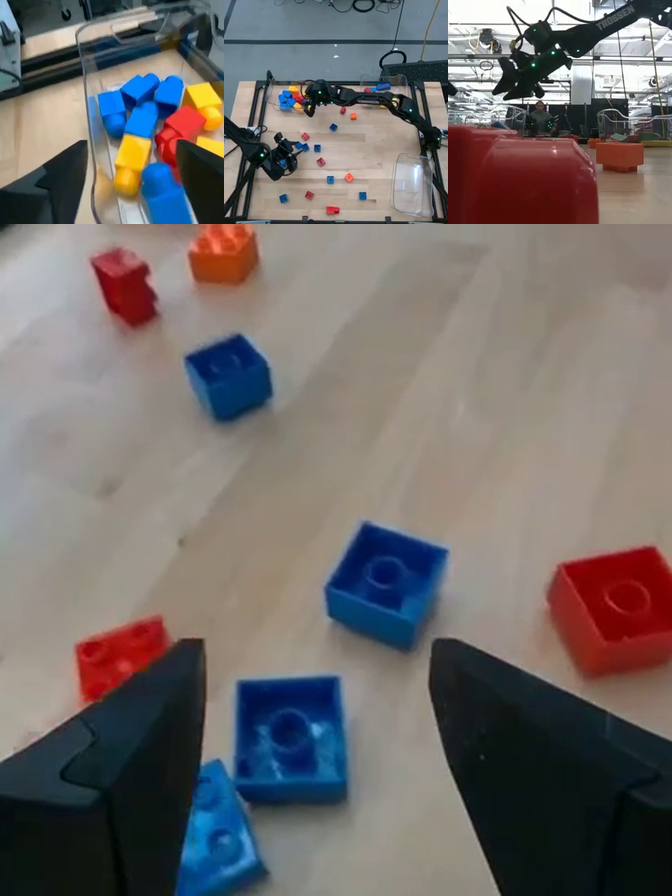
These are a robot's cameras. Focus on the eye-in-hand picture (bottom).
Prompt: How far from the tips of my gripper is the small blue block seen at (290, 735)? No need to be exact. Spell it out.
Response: Eight centimetres

